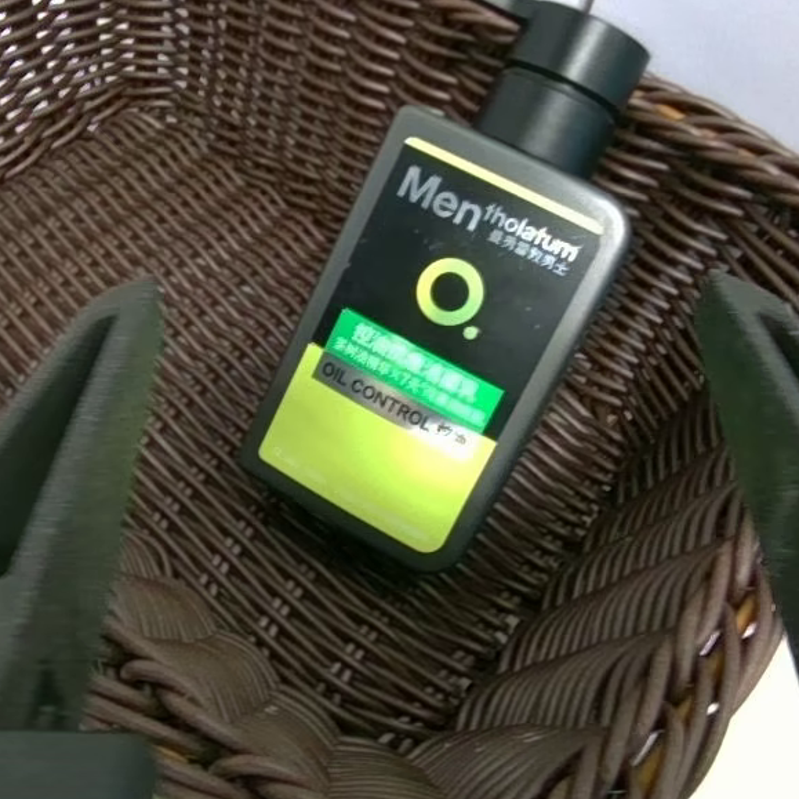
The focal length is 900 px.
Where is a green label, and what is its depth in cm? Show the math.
Position in the image: (411, 369)
Edges: (333, 329), (492, 412)
Size in the image = √((492 − 333)² + (412 − 329)²) = 179 px
Physical size ≈ 4.3 cm
Depth = focal length × physical size / size in the image = 900 × 4.3 / 179 = 21.6 cm
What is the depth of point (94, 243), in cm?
30.6
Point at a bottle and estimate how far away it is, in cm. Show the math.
Position in the image: (479, 251)
Edges: (339, 526), (593, 18)
Size in the image = √((593 − 339)² + (526 − 18)²) = 568 px
Physical size ≈ 13.5 cm
Depth = focal length × physical size / size in the image = 900 × 13.5 / 568 = 21.4 cm
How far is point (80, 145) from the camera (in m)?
0.333
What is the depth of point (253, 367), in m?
0.283
